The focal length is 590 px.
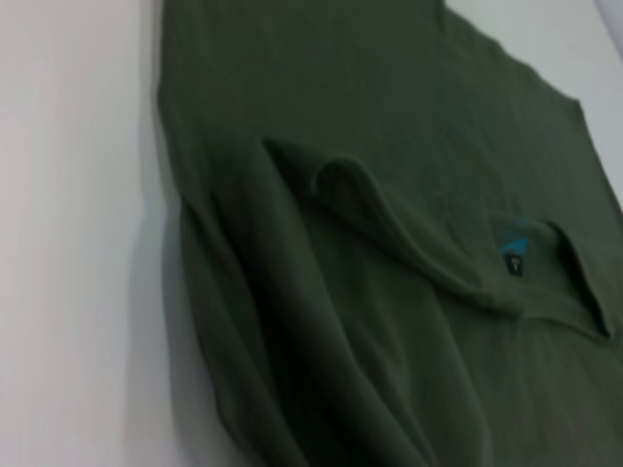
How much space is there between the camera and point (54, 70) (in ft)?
0.728

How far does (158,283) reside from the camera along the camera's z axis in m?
0.214

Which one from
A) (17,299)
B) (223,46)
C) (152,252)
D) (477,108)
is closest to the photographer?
(17,299)

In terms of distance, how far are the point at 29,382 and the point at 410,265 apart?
192 mm

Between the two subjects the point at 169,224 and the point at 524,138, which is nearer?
the point at 169,224

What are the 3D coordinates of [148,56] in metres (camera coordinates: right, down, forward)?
(-0.067, -0.078, 0.257)

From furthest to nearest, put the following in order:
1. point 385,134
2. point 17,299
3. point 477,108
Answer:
point 477,108, point 385,134, point 17,299

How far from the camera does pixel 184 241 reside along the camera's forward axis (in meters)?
0.227

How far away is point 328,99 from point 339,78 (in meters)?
0.023

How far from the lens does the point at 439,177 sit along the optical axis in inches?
14.79

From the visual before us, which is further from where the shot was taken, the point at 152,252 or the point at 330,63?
the point at 330,63

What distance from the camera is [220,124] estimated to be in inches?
10.57

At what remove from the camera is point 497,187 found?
424 mm

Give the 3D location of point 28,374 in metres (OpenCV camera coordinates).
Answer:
(-0.080, 0.040, 0.174)

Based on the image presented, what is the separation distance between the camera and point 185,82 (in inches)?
10.51

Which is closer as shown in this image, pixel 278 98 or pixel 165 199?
pixel 165 199

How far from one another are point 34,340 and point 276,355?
90 millimetres

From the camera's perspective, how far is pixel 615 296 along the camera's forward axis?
46.7 centimetres

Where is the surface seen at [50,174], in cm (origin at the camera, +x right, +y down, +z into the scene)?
(-8.7, -2.1, 20.4)

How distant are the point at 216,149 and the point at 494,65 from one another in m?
0.346

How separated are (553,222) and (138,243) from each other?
0.345m

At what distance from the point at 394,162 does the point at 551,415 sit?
0.171 metres

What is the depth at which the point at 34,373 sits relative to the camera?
17.5 cm
